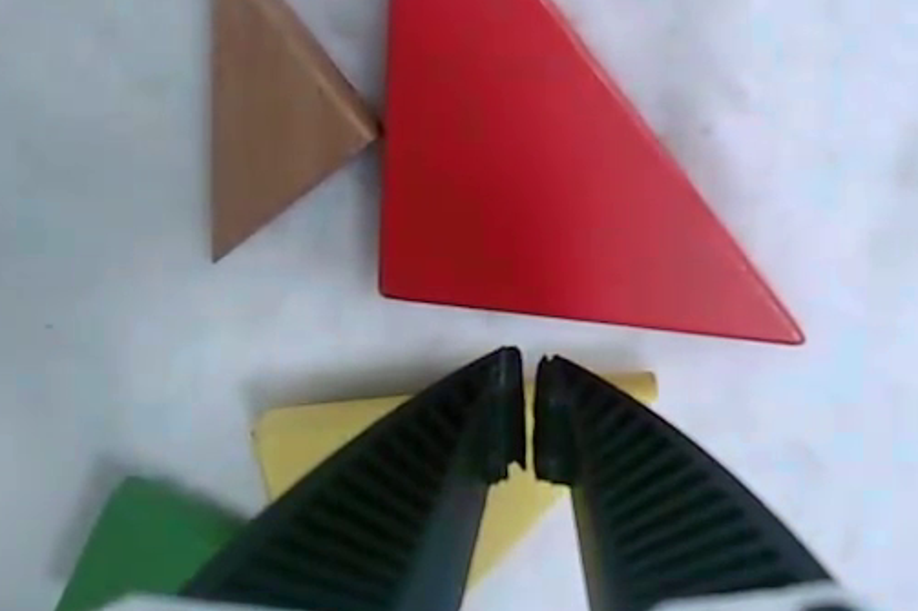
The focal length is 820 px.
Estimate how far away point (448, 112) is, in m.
0.116
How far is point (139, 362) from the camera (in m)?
0.140
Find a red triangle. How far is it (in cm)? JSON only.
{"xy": [524, 176], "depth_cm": 11.8}
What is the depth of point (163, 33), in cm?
12.1
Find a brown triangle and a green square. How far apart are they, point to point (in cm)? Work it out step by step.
Brown triangle: at (269, 103), depth ~ 11.5 cm
Green square: at (132, 540), depth ~ 14.1 cm
Difference in the image plane ~ 7.7 cm
Depth difference = 14.1 - 11.5 = 2.6 cm
Total distance = sqrt(difference in the image plane**2 + depth difference**2) = sqrt(7.7**2 + 2.6**2) = 8.1 cm
